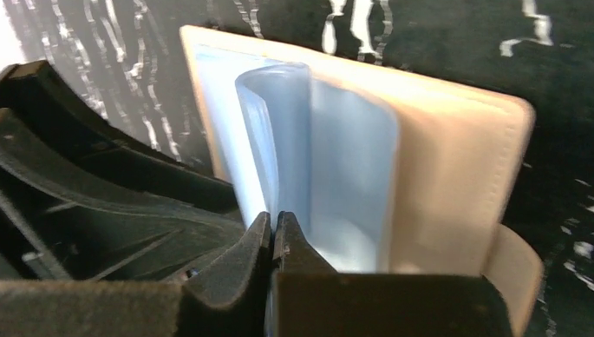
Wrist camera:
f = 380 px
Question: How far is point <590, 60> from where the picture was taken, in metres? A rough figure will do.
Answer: 0.08 metres

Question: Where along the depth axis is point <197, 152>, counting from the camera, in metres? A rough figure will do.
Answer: 0.25 metres

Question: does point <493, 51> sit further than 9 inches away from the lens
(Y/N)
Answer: N

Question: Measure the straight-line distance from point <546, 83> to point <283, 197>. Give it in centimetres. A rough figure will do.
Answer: 10 centimetres

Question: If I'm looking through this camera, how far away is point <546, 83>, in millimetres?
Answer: 92 millimetres

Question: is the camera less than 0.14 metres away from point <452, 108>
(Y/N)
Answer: Y

